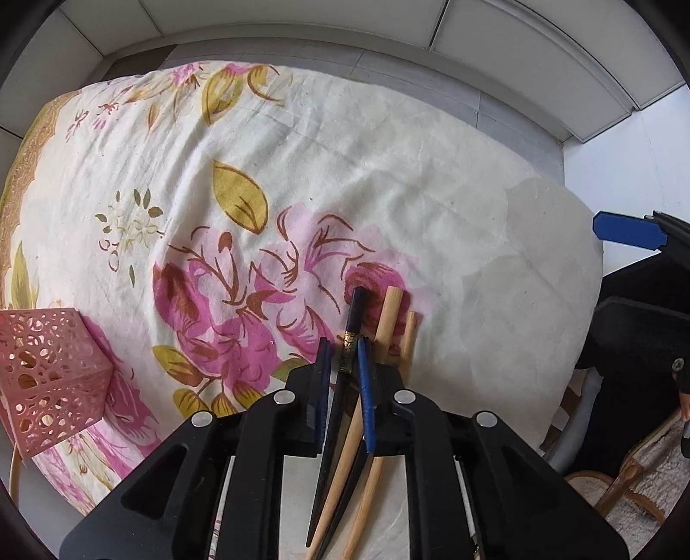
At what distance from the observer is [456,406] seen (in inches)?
5.01

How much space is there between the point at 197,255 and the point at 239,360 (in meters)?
0.061

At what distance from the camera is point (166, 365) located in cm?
12.7

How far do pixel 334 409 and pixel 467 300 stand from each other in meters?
0.089

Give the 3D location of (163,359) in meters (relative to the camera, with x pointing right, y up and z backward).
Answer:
(-0.108, -0.046, -0.127)

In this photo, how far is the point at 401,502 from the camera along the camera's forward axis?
0.411 feet

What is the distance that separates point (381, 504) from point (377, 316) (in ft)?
0.416

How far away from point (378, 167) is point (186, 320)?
0.434 feet

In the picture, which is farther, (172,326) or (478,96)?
(478,96)

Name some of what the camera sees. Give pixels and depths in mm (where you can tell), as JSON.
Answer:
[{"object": "floral tablecloth", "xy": [345, 172], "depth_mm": 128}, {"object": "pink perforated holder", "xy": [47, 379]}]

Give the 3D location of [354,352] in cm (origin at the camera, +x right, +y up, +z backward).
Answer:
(0.5, -3.4, -12.5)

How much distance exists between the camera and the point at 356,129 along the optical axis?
0.128 m

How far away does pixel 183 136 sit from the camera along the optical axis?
0.128 m

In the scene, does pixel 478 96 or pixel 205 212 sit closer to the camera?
pixel 205 212

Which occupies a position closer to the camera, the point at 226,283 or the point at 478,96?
the point at 226,283

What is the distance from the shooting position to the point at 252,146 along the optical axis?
5.04 inches

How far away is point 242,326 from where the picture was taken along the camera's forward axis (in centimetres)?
12.8

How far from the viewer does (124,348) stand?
127mm
